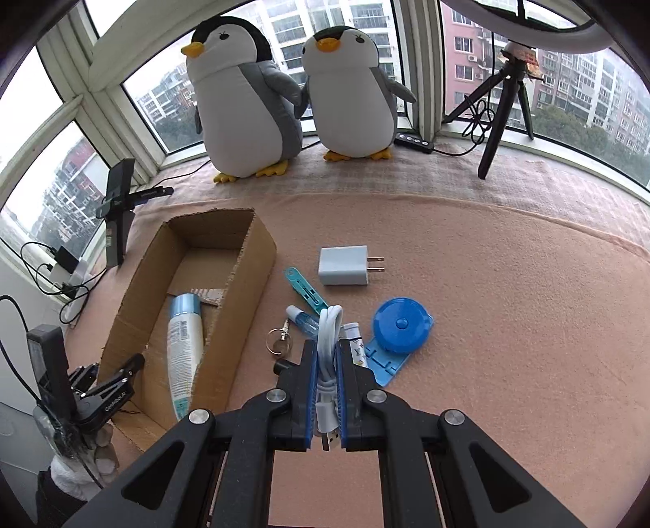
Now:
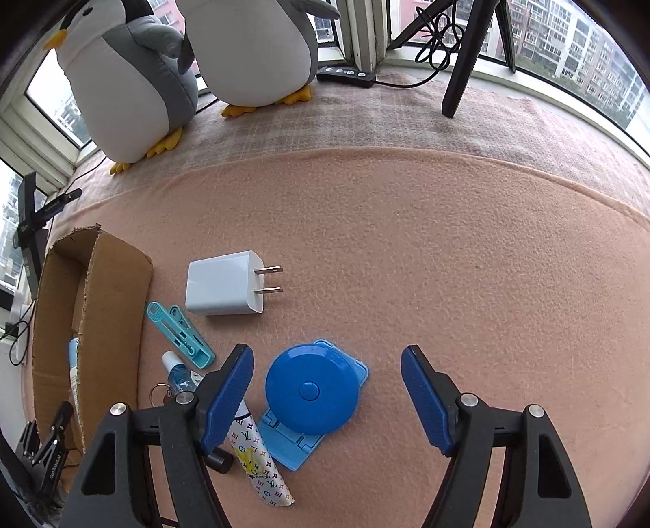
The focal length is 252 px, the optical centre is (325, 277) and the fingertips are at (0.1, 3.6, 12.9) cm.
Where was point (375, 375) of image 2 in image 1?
[437, 324]
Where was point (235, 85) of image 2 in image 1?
[340, 138]
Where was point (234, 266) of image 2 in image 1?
[355, 253]
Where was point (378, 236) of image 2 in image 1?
[437, 248]
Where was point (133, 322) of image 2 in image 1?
[259, 286]
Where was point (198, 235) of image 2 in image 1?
[316, 236]
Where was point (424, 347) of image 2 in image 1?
[464, 311]
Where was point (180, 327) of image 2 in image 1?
[310, 286]
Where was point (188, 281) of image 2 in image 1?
[320, 259]
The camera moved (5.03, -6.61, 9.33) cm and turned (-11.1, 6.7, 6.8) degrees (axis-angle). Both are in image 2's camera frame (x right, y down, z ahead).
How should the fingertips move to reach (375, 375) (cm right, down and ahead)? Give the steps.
In image 1: (437, 324)
Lens distortion: small
Without the rotation = (437, 324) rotated by (11.1, -6.7, -6.8) degrees = (404, 263)
Disparity in y = 263 - 375 = -112 px
Pixels from centre = 263 - 277 = -14 px
Depth = (focal length · move down - pixels from centre · move ahead) / disparity = (252 · (-6.61) - (-14) · 9.33) / (-112) = (-1665.72 - (-130.62)) / (-112) = -1535.1 / (-112) = 13.7 cm
Right of the camera ≈ 2.9 cm
Down from the camera ≈ 5.7 cm
From the fingertips = (right, down, depth) - fingertips = (2.9, 5.7, 13.7) - (0.1, 3.6, 12.9) = (2.8, 2.1, 0.8) cm
Would the fingertips close on that exact spot? no
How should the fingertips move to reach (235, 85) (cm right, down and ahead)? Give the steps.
In image 1: (340, 138)
Lens distortion: too large to triangulate
Estimated depth ≈ 19.0 cm
Right of the camera ≈ -9.3 cm
Down from the camera ≈ -19.8 cm
From the fingertips = (right, down, depth) - fingertips = (-9.3, -19.8, 19.0) - (0.1, 3.6, 12.9) = (-9.4, -23.4, 6.1) cm
Would the fingertips close on that exact spot? no
